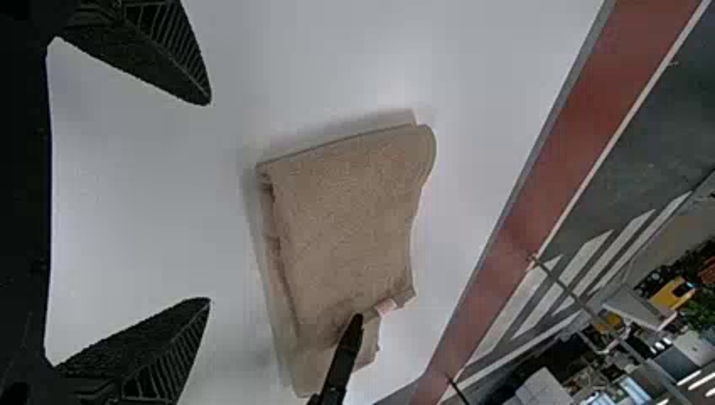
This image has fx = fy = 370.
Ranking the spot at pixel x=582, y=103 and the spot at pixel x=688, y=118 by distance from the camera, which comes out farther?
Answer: The spot at pixel x=688, y=118
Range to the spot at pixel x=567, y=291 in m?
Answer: 2.99 metres
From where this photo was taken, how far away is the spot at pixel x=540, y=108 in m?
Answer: 0.45 metres
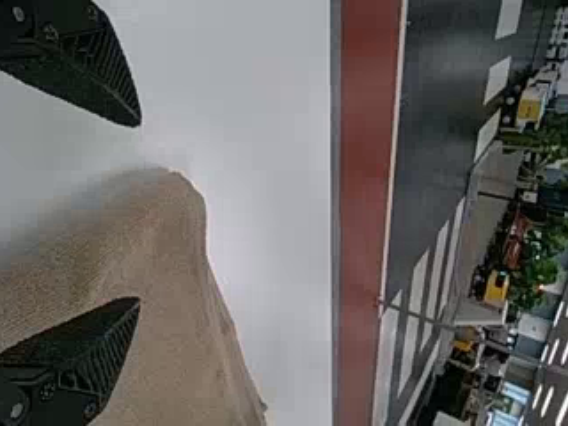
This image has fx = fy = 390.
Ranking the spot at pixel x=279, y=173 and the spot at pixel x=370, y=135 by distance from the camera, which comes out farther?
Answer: The spot at pixel x=370, y=135
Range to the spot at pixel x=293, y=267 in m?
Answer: 0.52 metres
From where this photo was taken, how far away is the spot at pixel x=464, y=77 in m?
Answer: 4.51 metres
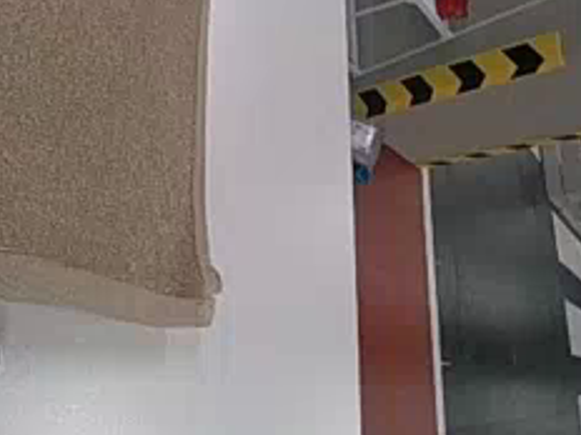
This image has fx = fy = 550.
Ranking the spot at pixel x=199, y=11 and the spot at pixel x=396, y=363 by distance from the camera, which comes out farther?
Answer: The spot at pixel x=396, y=363
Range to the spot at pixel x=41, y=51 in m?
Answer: 0.22 metres
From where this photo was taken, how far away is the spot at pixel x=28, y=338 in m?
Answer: 0.21 metres
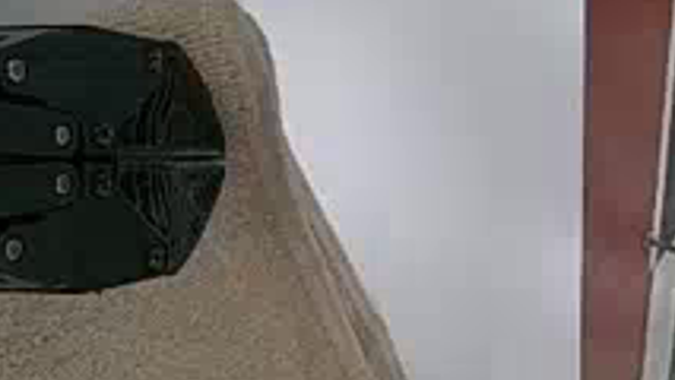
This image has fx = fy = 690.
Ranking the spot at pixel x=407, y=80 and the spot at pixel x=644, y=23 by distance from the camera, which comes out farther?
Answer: The spot at pixel x=644, y=23
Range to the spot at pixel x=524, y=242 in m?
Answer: 0.45 metres
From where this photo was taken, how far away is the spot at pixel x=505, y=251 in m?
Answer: 0.43 metres
